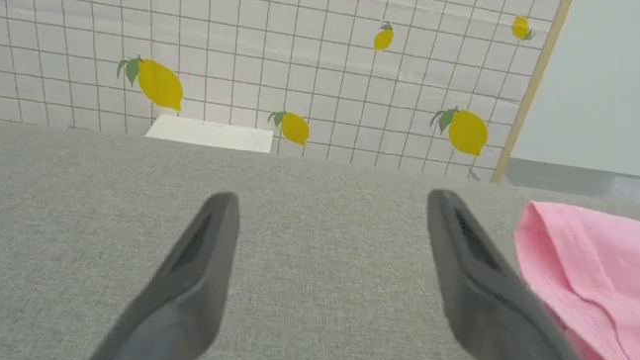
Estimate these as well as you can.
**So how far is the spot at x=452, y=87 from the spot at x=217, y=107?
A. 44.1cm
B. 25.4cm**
A

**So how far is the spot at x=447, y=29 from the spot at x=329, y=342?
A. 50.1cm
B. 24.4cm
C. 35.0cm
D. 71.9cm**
D

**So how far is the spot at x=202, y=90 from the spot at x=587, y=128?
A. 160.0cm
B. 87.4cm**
B

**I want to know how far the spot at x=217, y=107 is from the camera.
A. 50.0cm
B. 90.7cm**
B

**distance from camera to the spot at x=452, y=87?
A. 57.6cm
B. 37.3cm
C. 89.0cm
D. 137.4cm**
C

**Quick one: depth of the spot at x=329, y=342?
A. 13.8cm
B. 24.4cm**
B

